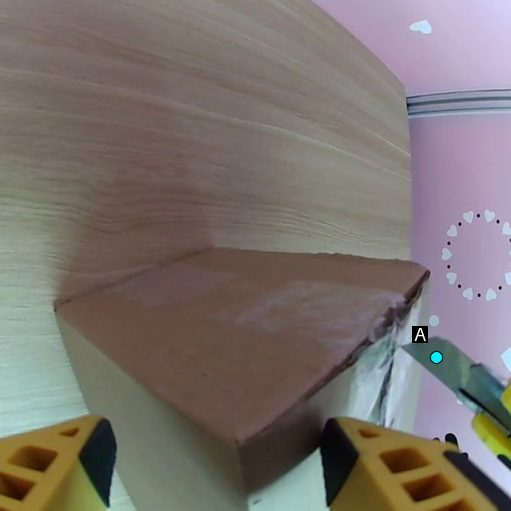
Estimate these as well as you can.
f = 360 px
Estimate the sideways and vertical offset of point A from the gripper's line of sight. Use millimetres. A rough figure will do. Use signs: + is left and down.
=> -69, -14
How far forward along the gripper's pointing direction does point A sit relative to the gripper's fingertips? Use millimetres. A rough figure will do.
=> 11
